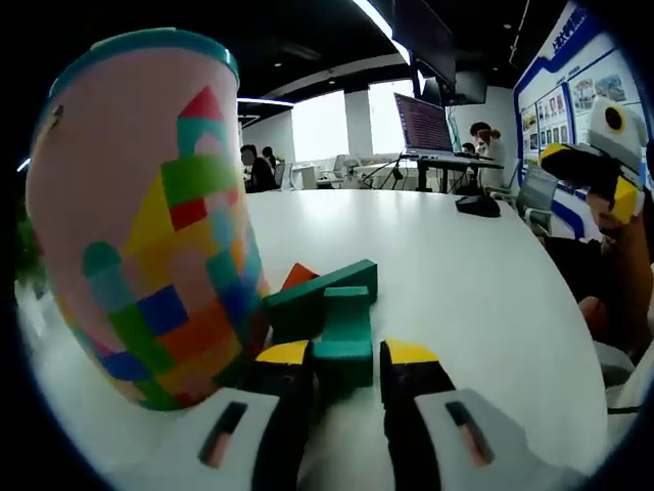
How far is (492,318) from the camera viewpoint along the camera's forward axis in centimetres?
13.1

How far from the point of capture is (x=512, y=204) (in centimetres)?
149.4

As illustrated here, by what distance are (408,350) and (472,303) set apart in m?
0.103

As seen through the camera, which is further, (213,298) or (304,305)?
(304,305)

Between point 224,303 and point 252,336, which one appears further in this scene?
point 252,336

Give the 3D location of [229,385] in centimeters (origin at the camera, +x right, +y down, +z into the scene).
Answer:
(-7.0, 8.5, 10.0)

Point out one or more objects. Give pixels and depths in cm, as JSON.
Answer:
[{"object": "white round worktop", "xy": [480, 275], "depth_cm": 18.4}, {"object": "teal green foam block", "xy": [345, 335], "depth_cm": 12.1}, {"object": "longer teal green foam bar", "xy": [319, 295], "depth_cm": 14.3}]

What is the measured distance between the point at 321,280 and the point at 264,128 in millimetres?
6714

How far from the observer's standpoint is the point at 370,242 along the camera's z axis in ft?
0.934

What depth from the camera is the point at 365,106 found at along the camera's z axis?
13.302 ft

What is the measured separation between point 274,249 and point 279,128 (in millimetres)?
6115

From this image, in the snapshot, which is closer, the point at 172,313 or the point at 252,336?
the point at 172,313

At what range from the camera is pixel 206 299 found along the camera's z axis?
8.9 centimetres

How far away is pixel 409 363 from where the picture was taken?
77 millimetres

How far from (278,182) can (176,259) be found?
2720mm

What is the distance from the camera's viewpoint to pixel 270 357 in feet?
0.277

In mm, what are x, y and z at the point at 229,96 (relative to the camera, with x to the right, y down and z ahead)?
(-71, -95, 96)

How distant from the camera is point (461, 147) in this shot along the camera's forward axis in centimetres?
113.0
